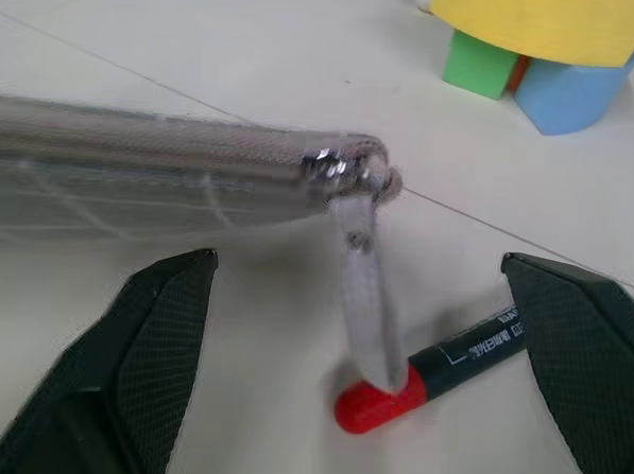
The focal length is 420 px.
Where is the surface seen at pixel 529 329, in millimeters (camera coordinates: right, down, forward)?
(45, 20, 89)

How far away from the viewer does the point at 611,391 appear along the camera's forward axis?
64 millimetres

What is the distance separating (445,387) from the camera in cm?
16.4

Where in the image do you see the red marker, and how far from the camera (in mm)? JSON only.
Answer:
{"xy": [435, 380], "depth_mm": 161}

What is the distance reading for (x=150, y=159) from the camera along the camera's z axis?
7.8 centimetres

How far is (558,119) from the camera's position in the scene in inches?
12.01

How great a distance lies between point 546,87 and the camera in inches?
11.74

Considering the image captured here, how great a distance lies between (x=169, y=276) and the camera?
0.076m

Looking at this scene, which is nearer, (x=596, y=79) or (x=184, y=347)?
(x=184, y=347)

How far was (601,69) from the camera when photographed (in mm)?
286

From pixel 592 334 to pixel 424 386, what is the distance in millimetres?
100

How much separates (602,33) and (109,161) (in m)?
0.319

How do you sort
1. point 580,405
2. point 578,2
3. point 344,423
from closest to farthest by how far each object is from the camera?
point 580,405 → point 344,423 → point 578,2

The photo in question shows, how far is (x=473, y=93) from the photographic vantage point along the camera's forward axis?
0.339 metres

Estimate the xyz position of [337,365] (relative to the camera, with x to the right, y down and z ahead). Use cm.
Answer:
(0.8, 5.2, 17.0)

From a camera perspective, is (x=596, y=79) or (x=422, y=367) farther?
(x=596, y=79)

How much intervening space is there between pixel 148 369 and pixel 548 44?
0.308 meters
